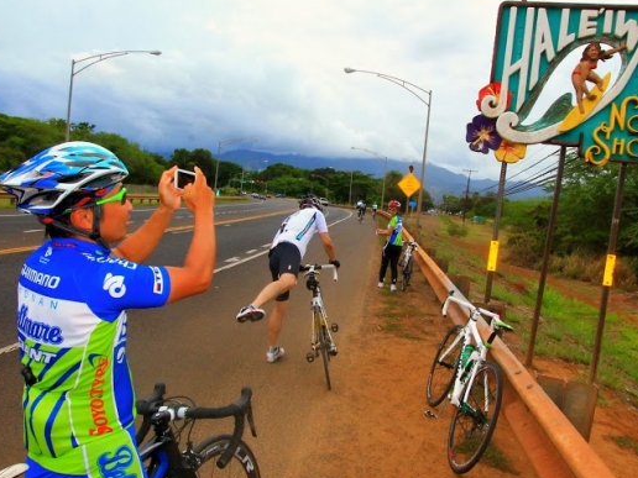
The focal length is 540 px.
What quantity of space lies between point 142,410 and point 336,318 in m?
6.64

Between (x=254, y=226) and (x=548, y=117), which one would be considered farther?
(x=254, y=226)

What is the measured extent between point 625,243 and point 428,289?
12.6m

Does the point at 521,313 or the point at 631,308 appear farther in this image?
the point at 631,308

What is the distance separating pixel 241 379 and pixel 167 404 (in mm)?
3177

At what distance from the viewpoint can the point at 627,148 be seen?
18.7ft

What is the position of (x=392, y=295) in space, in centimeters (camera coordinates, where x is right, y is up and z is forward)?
(154, -119, 1116)

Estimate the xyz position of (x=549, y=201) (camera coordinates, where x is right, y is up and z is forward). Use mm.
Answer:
(12417, 1988, 28157)

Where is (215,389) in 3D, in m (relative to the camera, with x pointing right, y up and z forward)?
(-0.99, -1.45, 5.29)

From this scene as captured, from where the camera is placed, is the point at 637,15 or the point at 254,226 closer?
the point at 637,15

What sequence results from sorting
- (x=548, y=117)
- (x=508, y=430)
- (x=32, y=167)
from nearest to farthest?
(x=32, y=167), (x=508, y=430), (x=548, y=117)

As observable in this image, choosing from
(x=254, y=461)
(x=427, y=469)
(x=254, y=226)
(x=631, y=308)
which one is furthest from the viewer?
(x=254, y=226)

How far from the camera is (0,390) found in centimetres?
493

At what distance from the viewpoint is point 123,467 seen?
190 centimetres

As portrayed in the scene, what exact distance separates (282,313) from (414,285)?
7103 millimetres

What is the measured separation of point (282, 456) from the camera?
162 inches

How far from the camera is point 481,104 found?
6229mm

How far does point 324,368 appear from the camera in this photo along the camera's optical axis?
5.73 m

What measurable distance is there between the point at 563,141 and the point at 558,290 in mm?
13079

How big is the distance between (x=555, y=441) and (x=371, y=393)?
8.70ft

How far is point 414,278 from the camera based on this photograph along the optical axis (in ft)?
46.3

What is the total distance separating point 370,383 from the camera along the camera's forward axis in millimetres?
5815

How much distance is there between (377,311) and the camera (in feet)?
30.9
